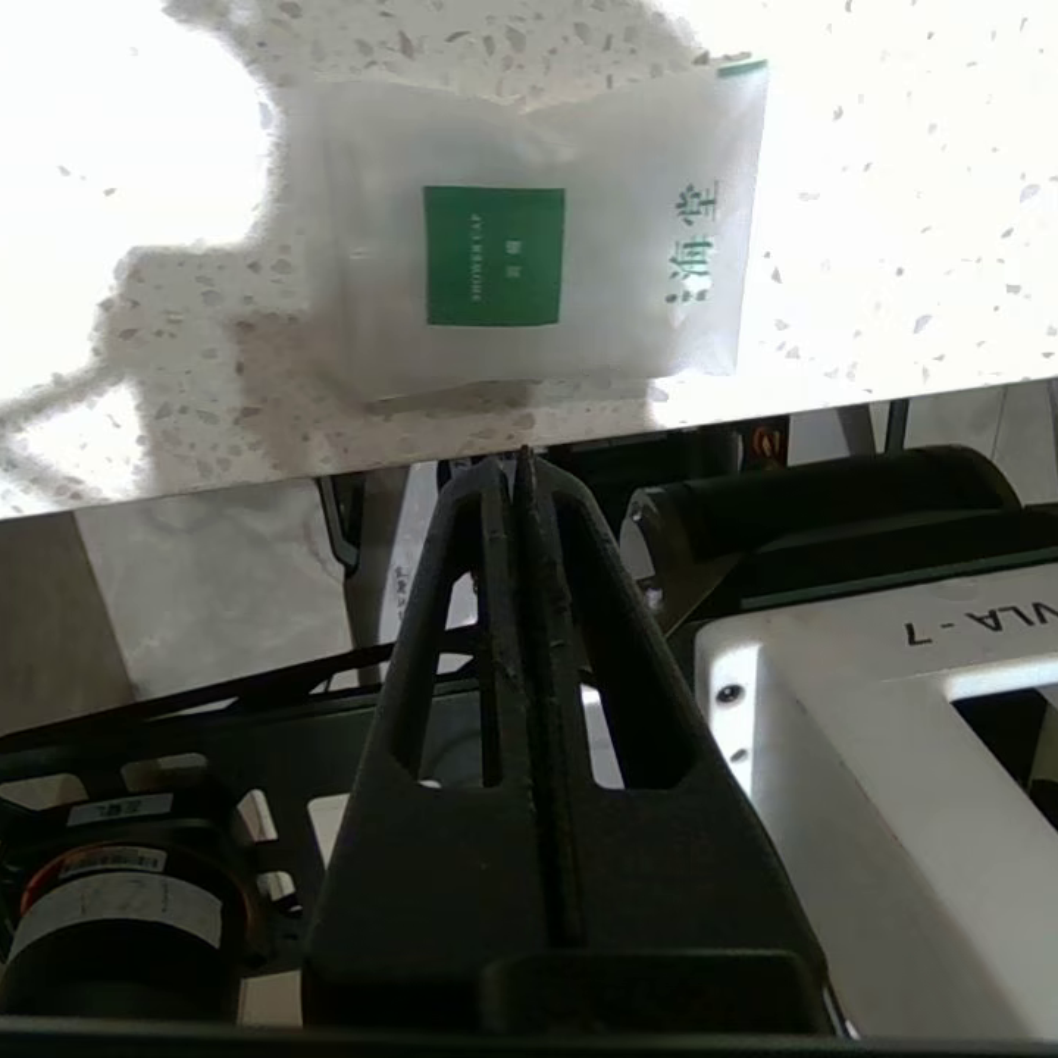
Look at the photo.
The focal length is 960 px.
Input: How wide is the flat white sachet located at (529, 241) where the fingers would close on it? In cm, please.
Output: My estimate is 5.4 cm.
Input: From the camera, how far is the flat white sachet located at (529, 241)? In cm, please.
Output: Around 19.3 cm.
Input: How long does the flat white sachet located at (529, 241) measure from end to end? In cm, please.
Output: Estimated 9.0 cm.
